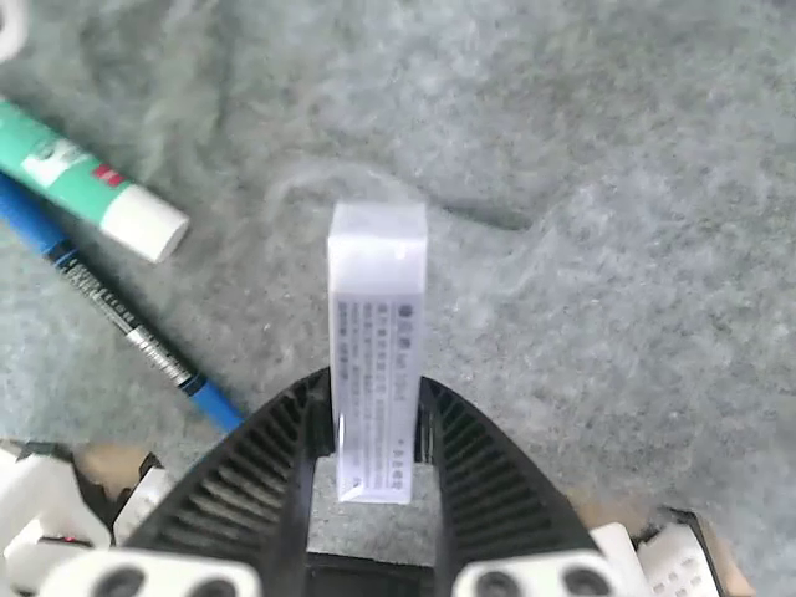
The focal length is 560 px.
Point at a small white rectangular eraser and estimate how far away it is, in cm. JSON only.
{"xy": [376, 337], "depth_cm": 11.2}
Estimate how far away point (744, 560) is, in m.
0.249
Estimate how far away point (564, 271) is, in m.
0.209
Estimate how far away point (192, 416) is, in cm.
23.9
